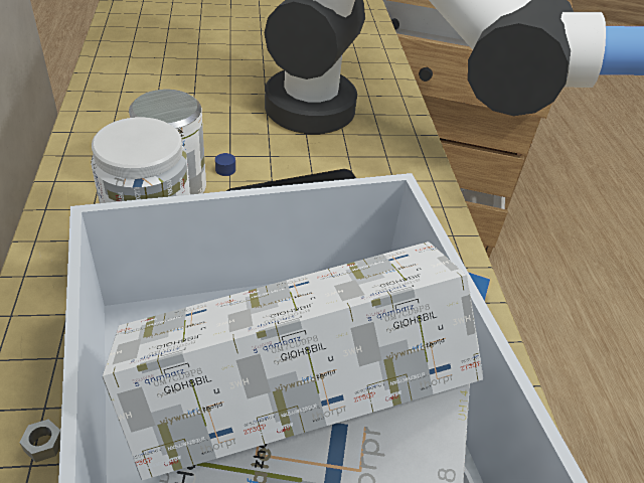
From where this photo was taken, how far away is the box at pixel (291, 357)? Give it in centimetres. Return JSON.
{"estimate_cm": 37.2}

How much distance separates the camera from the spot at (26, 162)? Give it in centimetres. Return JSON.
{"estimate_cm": 121.0}

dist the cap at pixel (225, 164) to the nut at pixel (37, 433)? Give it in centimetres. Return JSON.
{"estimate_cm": 36.5}

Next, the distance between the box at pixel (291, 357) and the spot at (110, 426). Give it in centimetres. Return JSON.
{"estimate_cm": 21.8}

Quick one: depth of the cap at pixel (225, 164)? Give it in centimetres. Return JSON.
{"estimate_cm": 74.4}

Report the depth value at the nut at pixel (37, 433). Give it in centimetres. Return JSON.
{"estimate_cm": 49.3}

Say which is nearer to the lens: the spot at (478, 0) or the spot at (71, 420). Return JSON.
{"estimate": "spot at (71, 420)"}

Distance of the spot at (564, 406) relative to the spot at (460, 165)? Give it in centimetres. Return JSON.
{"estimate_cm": 59.3}

